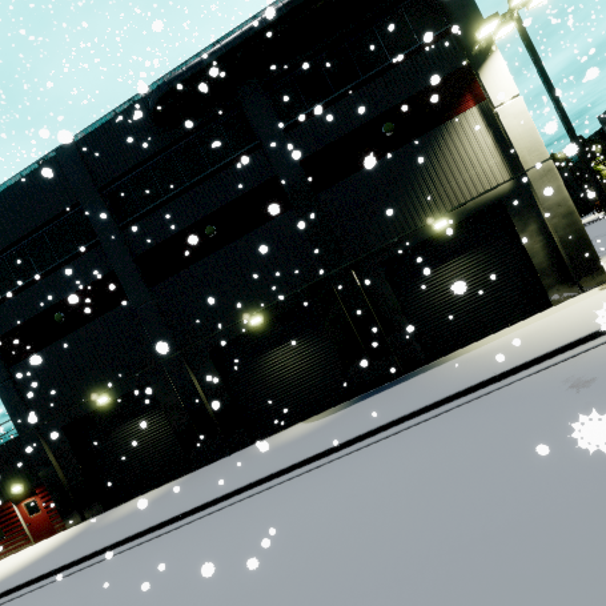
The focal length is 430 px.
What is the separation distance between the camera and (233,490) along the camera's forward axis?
1211 cm

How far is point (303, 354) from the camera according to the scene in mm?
17709

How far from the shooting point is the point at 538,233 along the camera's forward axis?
1600 centimetres

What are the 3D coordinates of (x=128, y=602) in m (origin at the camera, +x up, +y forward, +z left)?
(-6.41, 8.52, 3.73)

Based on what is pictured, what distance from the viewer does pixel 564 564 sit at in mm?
4290

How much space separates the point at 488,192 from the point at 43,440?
854 inches

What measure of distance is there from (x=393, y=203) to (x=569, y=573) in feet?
46.9

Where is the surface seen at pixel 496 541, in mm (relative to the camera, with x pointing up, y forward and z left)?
(-3028, 5112, -2445)

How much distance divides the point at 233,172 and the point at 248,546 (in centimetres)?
1400

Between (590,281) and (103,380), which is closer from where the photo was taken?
(590,281)

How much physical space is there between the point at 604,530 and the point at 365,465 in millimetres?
5806

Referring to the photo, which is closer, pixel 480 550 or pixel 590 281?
pixel 480 550

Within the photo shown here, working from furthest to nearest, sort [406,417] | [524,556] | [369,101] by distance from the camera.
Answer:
[369,101]
[406,417]
[524,556]

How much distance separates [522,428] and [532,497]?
2.47m

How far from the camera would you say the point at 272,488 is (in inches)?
452

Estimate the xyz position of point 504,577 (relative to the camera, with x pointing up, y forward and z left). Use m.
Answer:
(-3.07, 4.47, -2.25)

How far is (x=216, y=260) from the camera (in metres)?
17.9

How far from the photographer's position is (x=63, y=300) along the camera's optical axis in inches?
751

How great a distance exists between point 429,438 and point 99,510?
1675 centimetres

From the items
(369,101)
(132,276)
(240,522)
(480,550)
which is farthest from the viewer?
(132,276)

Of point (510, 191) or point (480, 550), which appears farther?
point (510, 191)

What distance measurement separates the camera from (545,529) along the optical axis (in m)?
4.93

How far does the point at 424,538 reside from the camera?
5.88 m
